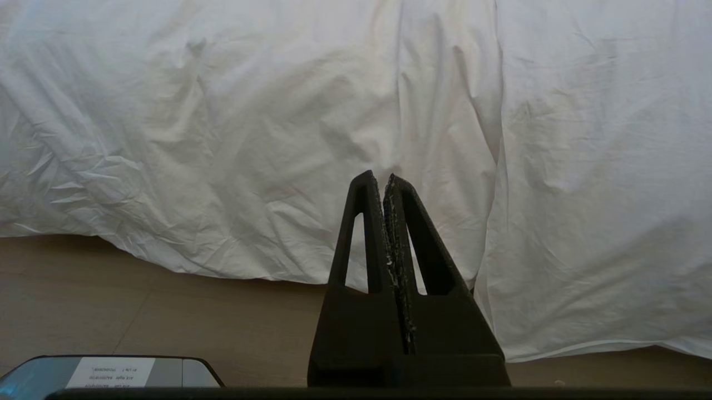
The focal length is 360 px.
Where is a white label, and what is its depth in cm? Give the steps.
Position in the image: (112, 373)
Opposite edges: (73, 372), (149, 372)
Apparent size = 149 − 73 = 76 px
True size ≈ 9.6 cm
Depth = focal length × true size ÷ apparent size = 360 × 9.6 ÷ 76 = 45.5 cm
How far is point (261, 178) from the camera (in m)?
0.503
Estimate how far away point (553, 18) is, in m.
0.384
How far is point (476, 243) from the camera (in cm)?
47.8
